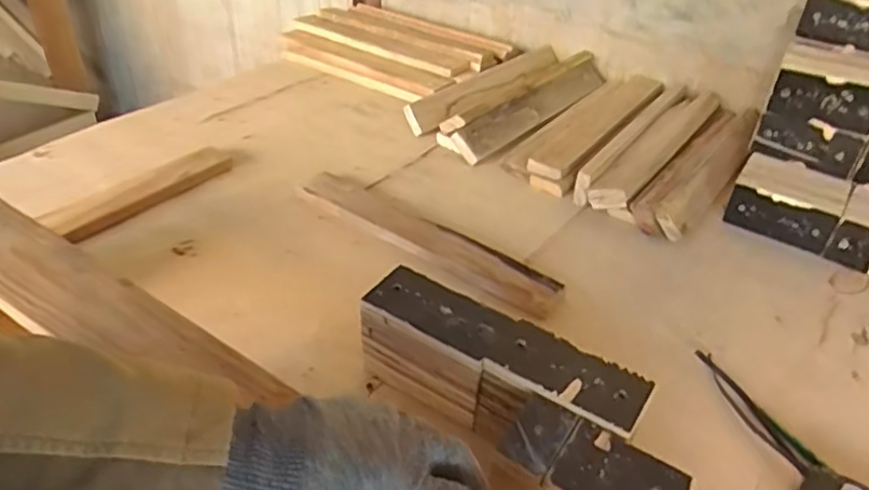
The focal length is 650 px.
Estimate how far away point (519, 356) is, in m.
0.51
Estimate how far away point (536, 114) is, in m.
1.01
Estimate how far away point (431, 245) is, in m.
0.73
